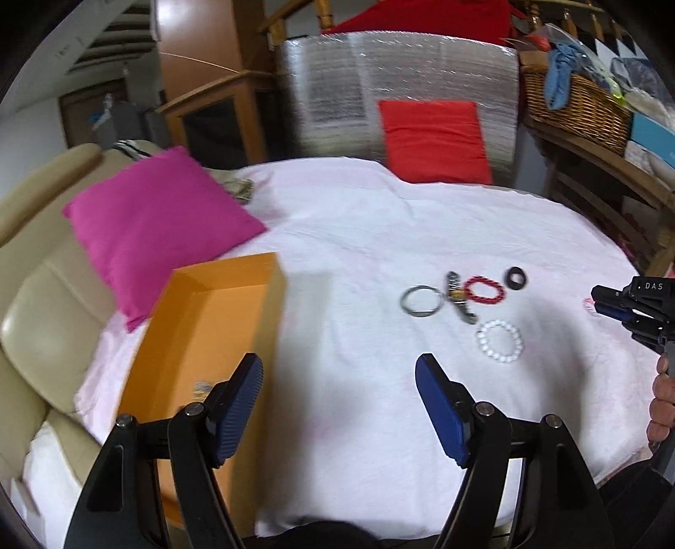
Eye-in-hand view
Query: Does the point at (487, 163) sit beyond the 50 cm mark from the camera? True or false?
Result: True
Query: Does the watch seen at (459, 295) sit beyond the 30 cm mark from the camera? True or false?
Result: True
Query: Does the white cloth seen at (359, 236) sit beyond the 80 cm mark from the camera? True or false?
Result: False
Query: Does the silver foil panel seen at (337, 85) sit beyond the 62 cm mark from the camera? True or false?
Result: True
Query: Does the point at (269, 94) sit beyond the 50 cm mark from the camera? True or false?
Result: True
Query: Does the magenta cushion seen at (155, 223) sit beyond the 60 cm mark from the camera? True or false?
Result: False
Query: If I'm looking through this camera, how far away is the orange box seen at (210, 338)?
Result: ~35.6 cm
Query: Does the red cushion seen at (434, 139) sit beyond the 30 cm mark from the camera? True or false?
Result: True
